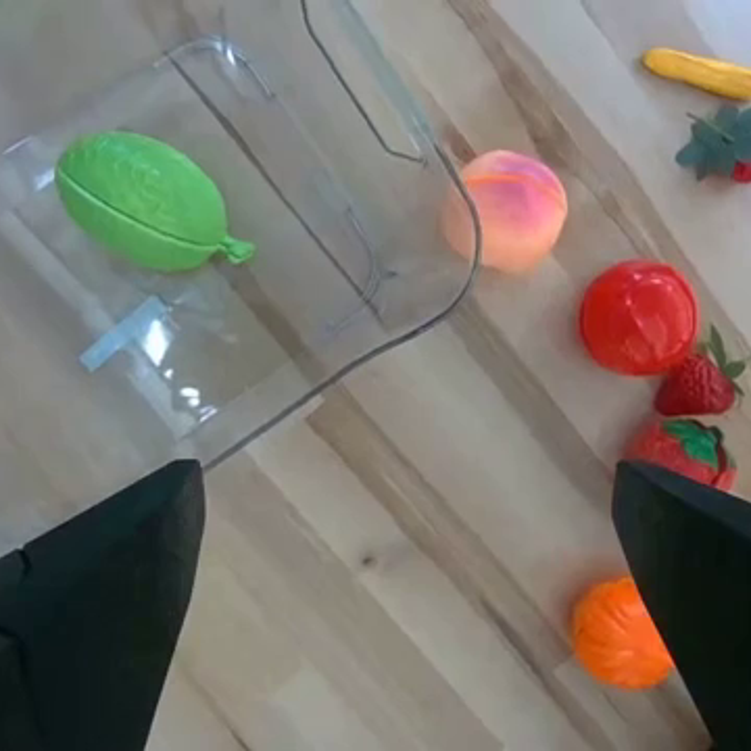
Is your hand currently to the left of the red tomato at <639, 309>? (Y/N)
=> Y
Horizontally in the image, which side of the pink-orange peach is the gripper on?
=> left
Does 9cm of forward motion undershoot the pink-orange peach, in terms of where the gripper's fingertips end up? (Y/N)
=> Y
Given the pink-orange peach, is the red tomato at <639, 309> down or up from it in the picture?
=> down
